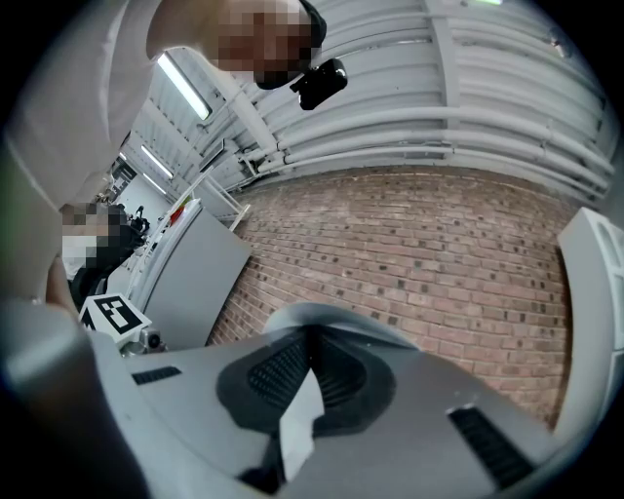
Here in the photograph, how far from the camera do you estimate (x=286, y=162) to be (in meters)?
1.499

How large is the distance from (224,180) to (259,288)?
8.078ft

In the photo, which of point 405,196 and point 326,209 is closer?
point 405,196

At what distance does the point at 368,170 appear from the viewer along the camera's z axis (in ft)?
3.955

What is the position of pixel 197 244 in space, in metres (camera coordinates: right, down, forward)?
(-0.707, -0.034, 0.781)

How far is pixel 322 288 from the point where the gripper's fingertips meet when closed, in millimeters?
712

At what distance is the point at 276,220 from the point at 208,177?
0.863m

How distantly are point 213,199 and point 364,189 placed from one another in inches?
63.48

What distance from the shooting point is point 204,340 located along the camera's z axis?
2.796ft

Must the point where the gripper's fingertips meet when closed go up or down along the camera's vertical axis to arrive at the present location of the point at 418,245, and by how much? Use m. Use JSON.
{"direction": "up", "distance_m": 0.077}

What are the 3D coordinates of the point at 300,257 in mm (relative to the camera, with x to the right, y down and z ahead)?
(-76, 55, 981)

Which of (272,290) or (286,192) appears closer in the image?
(272,290)

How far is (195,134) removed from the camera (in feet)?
6.428

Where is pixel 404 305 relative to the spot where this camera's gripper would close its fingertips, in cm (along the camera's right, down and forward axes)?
(41.8, 19.8, 47.2)

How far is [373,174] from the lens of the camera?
44.70 inches

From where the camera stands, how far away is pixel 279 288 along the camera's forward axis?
0.922 m

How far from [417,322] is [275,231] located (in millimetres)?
1174

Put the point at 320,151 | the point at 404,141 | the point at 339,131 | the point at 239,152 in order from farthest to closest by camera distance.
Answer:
the point at 239,152
the point at 320,151
the point at 339,131
the point at 404,141

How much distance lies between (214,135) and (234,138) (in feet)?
1.622

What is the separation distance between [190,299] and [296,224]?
3.080 ft

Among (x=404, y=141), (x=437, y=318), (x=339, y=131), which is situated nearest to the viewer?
(x=437, y=318)

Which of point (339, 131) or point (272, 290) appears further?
point (339, 131)

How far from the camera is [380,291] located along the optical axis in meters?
0.656

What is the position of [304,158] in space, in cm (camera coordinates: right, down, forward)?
(-7.6, -93.2, 137.2)

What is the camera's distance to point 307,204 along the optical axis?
127.7cm

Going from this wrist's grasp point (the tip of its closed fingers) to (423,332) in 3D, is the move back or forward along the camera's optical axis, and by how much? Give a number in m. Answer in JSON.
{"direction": "forward", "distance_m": 0.376}

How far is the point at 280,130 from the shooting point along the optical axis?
1.577 m
